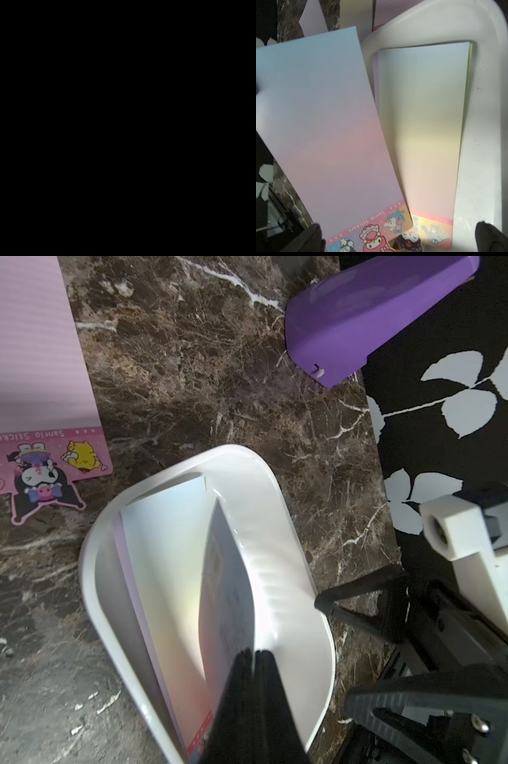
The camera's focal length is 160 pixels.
I need the offset from my fingertips to the storage box @ column 486, row 113 along my own left/right, up/down and forward/back axes. Use a full sentence. -> For the tool tip to get to the storage box @ column 486, row 113, move it 0.083m right, 0.036m up and 0.089m forward.
